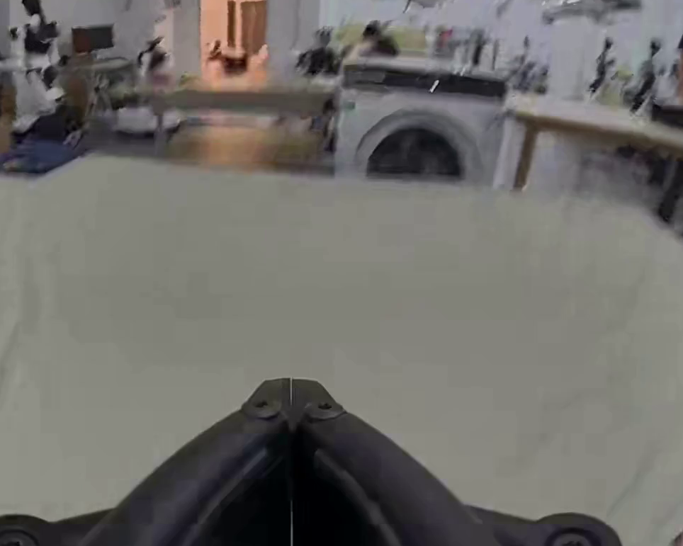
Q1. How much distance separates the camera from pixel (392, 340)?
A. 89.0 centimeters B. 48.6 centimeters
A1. B

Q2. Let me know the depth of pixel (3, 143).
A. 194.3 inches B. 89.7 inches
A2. B

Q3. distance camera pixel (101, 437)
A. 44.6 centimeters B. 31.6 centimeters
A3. B

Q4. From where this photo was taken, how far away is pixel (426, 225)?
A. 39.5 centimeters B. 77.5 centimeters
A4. B

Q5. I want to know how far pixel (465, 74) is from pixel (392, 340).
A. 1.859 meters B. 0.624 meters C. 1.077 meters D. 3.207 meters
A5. C

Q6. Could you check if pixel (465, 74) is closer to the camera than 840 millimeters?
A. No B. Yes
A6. A

